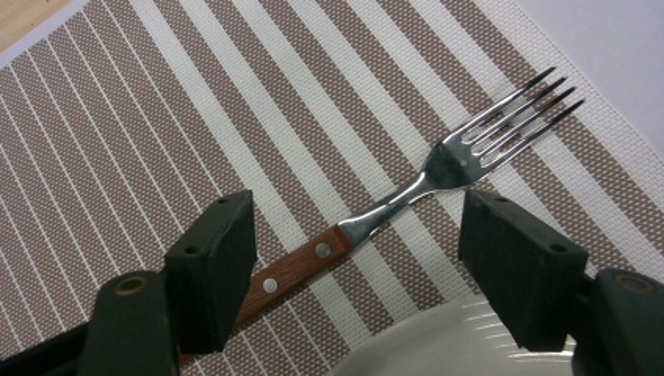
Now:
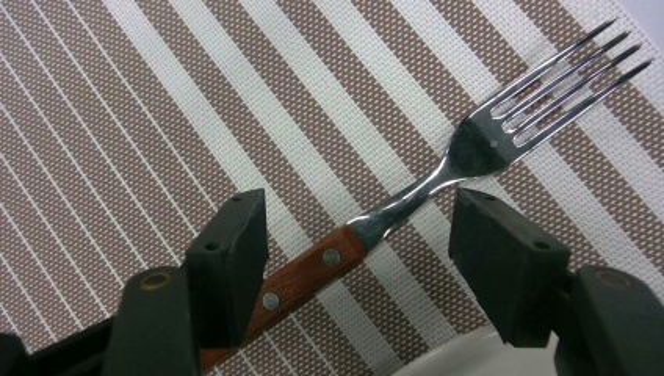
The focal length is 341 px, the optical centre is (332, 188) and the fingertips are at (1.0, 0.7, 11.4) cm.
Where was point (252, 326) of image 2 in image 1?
[252, 308]
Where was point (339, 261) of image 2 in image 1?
[329, 253]
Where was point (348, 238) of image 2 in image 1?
[337, 235]
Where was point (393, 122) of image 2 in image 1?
[381, 142]
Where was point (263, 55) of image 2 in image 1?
[273, 79]
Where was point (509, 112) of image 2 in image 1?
[477, 137]
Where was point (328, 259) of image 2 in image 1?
[320, 251]
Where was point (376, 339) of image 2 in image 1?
[359, 326]
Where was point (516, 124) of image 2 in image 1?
[482, 148]
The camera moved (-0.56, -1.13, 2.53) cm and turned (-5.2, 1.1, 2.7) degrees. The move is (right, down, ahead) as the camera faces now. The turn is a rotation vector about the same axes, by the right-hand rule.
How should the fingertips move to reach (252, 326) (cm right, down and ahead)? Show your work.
In image 1: (252, 308)
Lens distortion: small
Corrected for the turn = (252, 308) rotated by (5.2, -1.1, -2.7) degrees = (252, 278)
Shift in y = 278 − 326 = -48 px
Pixels from centre = 278 − 188 = 90 px
Depth = (focal length × move down − pixels from centre × move ahead) / shift = (341 × (-1.13) − 90 × 2.53) / (-48) = (-385.33 − 227.7) / (-48) = -613.03 / (-48) = 12.8 cm
Right of the camera = (x − centre x) × depth / focal length = (252 − 332) × 12.8 / 341 = -3.0 cm
Down from the camera = (y − centre y) × depth / focal length = (326 − 188) × 12.8 / 341 = 5.2 cm
From the fingertips = (right, down, depth) − fingertips = (-3.0, 5.2, 12.8) − (1.0, 0.7, 11.4) = (-4.0, 4.5, 1.4) cm
Between the fingers? no
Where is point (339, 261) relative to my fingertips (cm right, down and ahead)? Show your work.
In image 1: (329, 253)
Lens distortion: small
Corrected for the turn = (329, 253) rotated by (5.2, -1.1, -2.7) degrees = (325, 222)
Shift in y = 222 − 261 = -39 px
Pixels from centre = 222 − 188 = 34 px
Depth = (focal length × move down − pixels from centre × move ahead) / shift = (341 × (-1.13) − 34 × 2.53) / (-39) = (-385.33 − 86.02) / (-39) = -471.35 / (-39) = 12.1 cm
Right of the camera = (x − centre x) × depth / focal length = (339 − 332) × 12.1 / 341 = 0.2 cm
Down from the camera = (y − centre y) × depth / focal length = (261 − 188) × 12.1 / 341 = 2.6 cm
From the fingertips = (right, down, depth) − fingertips = (0.2, 2.6, 12.1) − (1.0, 0.7, 11.4) = (-0.8, 1.9, 0.7) cm
Between the fingers? no
